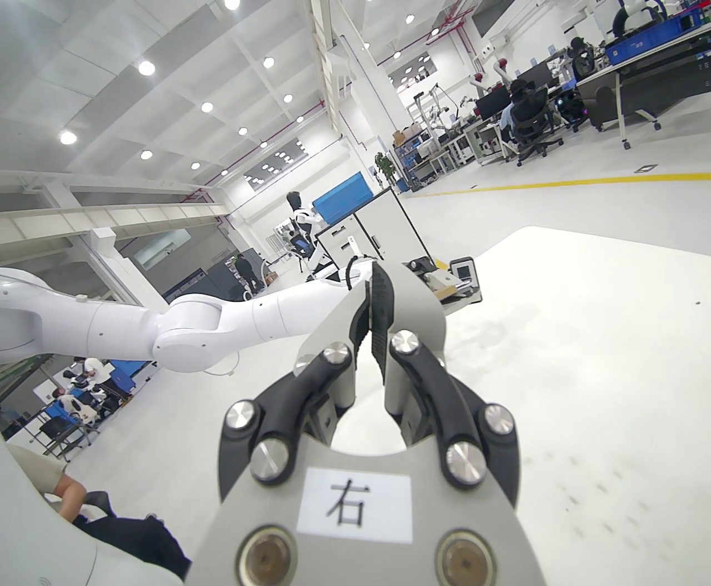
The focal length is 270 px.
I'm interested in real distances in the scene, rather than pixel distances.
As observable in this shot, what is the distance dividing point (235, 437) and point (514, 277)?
50.8 cm

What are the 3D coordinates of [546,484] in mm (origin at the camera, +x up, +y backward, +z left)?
(-185, -209, -165)

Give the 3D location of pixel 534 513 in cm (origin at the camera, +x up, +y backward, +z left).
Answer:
(-20.1, -19.8, -14.8)

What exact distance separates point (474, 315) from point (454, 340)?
0.059 metres

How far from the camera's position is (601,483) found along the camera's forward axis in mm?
186

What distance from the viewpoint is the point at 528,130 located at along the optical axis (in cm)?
323.4

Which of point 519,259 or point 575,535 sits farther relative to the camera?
point 519,259

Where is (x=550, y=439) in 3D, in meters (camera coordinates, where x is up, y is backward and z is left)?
(-0.161, -0.236, -0.185)

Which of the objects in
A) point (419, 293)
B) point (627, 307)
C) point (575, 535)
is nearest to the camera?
point (419, 293)

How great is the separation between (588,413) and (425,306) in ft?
0.877

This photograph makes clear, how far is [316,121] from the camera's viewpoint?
17.945 ft

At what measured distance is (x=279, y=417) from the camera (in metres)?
0.066

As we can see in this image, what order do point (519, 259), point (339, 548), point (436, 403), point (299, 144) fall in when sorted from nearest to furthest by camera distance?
point (339, 548) → point (436, 403) → point (519, 259) → point (299, 144)

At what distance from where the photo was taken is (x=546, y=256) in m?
0.455

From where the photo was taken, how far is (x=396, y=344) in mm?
83

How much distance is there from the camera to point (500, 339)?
37.4 cm

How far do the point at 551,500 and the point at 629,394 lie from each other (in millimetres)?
119

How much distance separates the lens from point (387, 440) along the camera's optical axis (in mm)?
351

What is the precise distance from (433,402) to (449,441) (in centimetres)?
1.0

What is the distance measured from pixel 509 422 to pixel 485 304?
1.423 ft

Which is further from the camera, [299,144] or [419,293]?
[299,144]

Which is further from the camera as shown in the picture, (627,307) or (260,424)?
(627,307)

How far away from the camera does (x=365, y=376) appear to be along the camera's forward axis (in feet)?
1.640
